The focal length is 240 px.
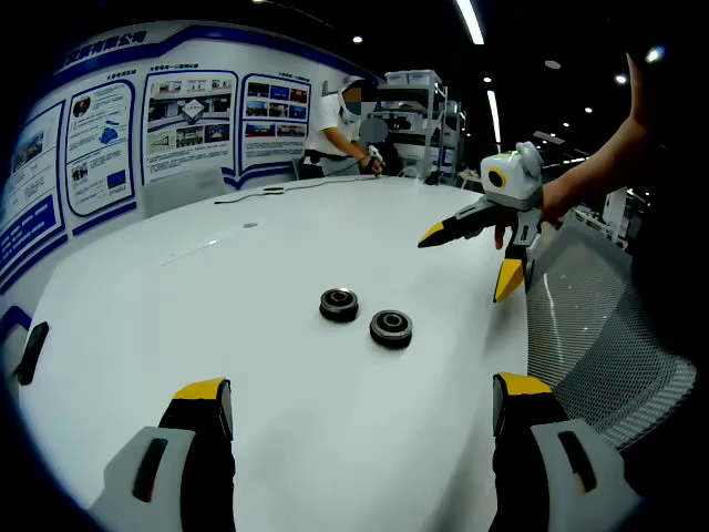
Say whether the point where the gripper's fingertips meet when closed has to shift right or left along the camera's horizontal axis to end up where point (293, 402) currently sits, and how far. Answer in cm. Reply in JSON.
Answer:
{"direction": "left", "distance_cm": 5.7}

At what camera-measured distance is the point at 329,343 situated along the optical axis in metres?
0.226

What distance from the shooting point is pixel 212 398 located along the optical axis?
0.076 meters

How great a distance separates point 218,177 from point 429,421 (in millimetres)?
1223

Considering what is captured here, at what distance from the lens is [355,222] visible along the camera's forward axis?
57.9 centimetres

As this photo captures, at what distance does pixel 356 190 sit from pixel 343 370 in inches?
37.64

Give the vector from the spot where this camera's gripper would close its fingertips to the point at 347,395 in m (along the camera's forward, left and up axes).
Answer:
(0.058, 0.014, -0.042)

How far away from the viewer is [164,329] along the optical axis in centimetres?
20.5

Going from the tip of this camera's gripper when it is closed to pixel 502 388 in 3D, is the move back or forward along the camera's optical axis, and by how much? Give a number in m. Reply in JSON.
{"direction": "back", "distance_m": 0.031}

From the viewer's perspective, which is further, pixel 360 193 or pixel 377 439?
pixel 360 193

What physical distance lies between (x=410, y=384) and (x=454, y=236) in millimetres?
218

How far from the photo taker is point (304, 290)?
30.3 centimetres

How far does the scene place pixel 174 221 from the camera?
596mm

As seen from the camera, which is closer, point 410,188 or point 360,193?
point 360,193

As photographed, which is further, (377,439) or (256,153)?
(256,153)

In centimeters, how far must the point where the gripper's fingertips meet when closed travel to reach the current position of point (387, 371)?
9.0

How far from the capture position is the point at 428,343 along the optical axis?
230mm

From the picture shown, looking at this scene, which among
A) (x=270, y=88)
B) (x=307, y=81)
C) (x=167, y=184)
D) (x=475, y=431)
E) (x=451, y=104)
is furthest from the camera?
(x=451, y=104)

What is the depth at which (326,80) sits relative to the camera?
2.323 meters

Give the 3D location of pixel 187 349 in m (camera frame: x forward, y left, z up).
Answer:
(0.189, 0.181, -0.082)

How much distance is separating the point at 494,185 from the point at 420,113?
2.674 metres

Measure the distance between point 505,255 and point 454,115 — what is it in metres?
3.642

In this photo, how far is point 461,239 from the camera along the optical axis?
1.703 ft

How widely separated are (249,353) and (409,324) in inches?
6.38

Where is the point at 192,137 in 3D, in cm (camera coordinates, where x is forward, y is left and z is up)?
(144.1, 149.7, 120.1)

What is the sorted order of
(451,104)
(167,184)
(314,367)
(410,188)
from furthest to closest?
1. (451,104)
2. (410,188)
3. (167,184)
4. (314,367)

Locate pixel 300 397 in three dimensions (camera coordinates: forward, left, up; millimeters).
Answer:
(168, 48, -102)
